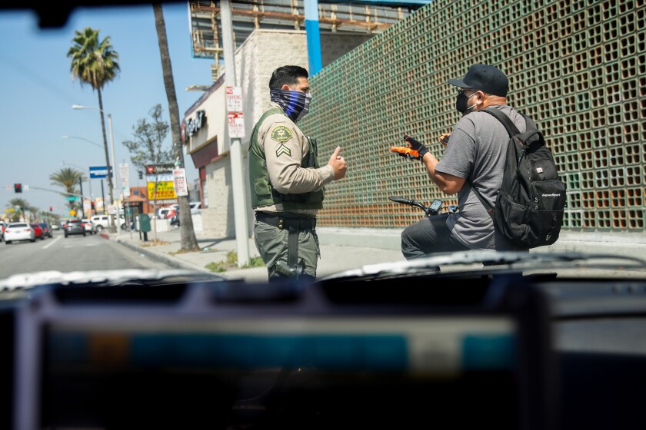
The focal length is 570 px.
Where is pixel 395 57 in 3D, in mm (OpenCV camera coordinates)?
(1241, -2686, 9742)

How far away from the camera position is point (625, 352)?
106 centimetres

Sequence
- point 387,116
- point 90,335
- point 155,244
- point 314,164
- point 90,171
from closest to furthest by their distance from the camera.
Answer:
point 90,335, point 314,164, point 387,116, point 155,244, point 90,171

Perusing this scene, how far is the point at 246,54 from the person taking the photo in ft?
53.5

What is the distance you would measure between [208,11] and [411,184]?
1352 cm

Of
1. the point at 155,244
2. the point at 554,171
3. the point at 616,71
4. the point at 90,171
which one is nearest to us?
the point at 554,171

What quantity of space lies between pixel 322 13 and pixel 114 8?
1348 cm

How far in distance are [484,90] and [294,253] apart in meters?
1.39

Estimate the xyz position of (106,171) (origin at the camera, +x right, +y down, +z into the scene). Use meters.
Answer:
(-14.52, -2.91, 38.25)

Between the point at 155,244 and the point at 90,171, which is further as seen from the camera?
the point at 90,171

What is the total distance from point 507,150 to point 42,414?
2.44 meters

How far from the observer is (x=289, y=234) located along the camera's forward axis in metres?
3.07

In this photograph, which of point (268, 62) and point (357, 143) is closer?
point (357, 143)

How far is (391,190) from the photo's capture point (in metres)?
9.87

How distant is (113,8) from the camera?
5602 mm

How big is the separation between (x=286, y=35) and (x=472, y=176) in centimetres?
1314

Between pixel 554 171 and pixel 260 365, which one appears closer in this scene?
pixel 260 365

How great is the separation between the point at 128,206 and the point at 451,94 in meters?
23.8

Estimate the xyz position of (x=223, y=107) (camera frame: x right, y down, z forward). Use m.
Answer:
(-3.36, -3.65, 19.25)

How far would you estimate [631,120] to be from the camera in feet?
17.9

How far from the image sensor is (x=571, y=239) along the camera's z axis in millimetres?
6156

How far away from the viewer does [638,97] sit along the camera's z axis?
17.5 feet

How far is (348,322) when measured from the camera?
2.96 ft
